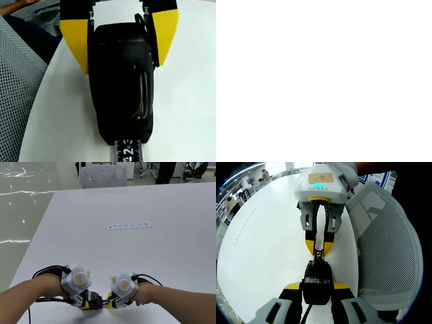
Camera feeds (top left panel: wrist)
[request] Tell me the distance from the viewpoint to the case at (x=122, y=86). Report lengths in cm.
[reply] 10.2
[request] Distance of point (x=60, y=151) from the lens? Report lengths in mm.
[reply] 139
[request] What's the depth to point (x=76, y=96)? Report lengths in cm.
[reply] 18.5
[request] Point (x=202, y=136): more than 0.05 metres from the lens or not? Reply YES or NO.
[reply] YES
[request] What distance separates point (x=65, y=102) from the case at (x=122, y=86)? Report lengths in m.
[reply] 0.102
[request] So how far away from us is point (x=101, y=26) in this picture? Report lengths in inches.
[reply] 4.7
